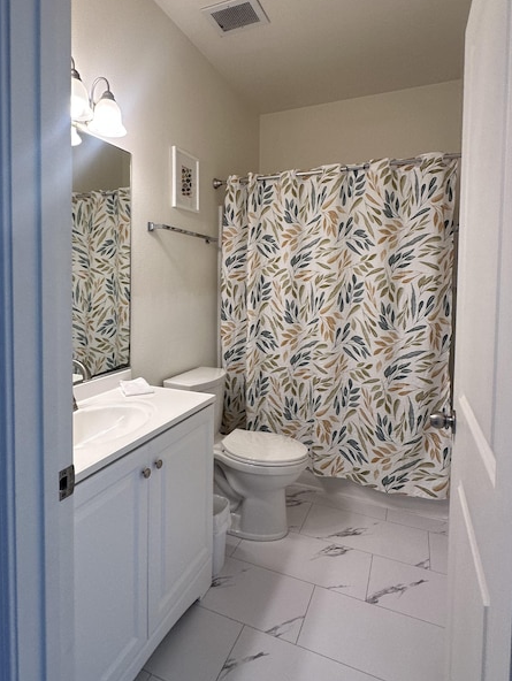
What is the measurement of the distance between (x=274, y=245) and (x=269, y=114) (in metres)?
1.21

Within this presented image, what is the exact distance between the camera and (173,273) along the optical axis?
2.14 m

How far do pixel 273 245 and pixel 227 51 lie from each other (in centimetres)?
110

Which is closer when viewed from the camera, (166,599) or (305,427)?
(166,599)

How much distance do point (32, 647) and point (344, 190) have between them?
7.39 feet

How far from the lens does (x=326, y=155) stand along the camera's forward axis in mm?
2850

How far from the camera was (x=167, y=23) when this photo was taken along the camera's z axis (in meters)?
1.88

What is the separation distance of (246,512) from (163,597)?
76 cm

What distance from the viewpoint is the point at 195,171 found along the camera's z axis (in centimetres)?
220

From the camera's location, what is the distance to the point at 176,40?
1.96 m

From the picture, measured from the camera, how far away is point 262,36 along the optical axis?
2027mm

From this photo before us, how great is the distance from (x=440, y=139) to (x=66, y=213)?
2638 mm

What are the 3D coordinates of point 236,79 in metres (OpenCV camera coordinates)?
(-0.12, -1.63, 2.46)

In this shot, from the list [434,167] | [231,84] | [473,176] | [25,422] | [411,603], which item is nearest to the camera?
[25,422]

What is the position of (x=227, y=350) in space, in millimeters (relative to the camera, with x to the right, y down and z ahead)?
(-185, 45, 2623)

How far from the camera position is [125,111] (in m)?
1.68

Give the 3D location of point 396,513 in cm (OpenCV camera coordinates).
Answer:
(76, 93, 246)

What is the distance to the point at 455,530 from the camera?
1.13 meters

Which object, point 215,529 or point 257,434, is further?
point 257,434

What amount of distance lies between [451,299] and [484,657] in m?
1.78

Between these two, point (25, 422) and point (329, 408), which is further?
point (329, 408)

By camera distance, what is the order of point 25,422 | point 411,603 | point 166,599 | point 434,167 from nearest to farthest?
1. point 25,422
2. point 166,599
3. point 411,603
4. point 434,167

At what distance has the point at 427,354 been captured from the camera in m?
2.23
